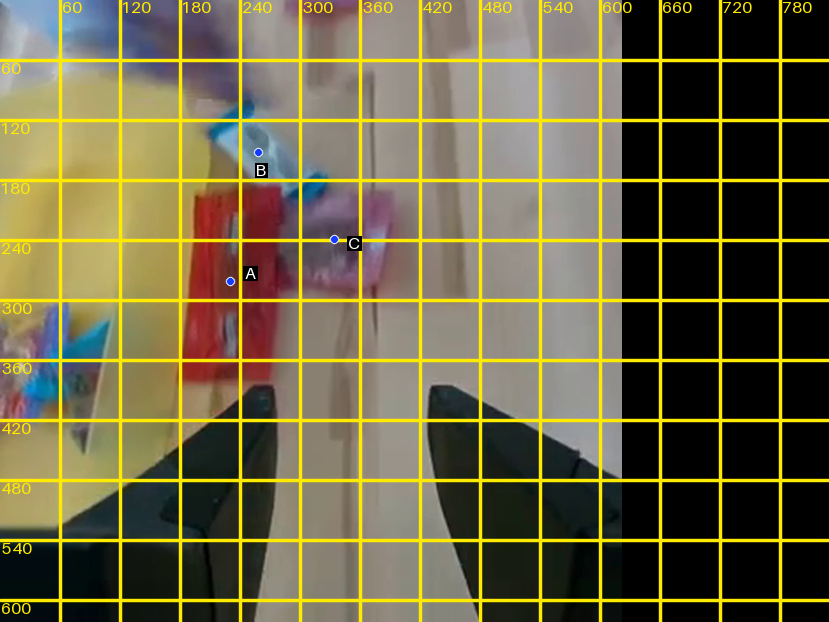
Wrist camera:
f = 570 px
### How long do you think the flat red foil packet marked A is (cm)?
The longest side of the flat red foil packet marked A is approximately 10.8 centimeters.

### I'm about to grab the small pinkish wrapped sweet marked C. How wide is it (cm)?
The small pinkish wrapped sweet marked C has a width of 5.7 centimeters.

